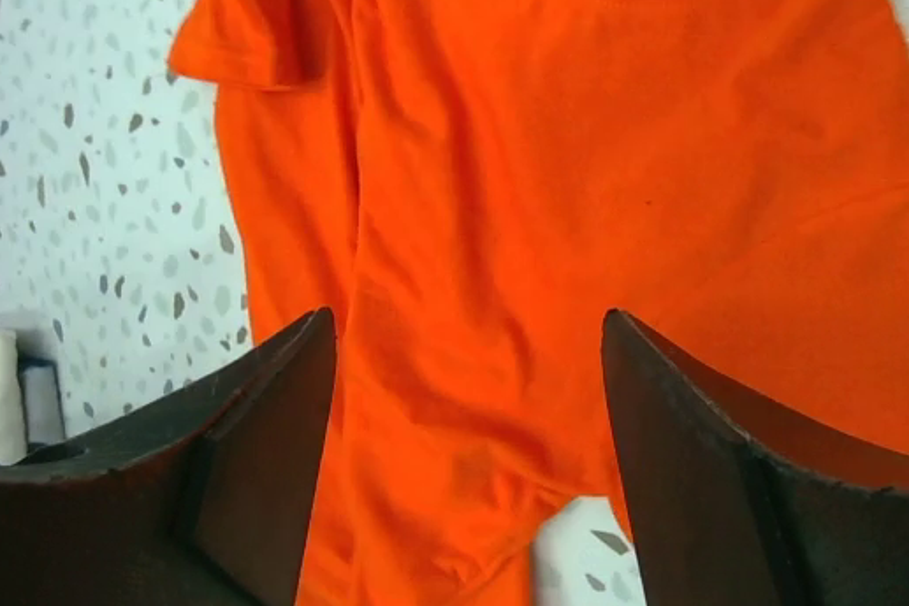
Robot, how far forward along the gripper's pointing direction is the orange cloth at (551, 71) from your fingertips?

about 0.171 meters

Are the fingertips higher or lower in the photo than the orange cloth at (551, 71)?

lower

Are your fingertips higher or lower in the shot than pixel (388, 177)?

lower

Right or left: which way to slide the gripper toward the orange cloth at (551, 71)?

right

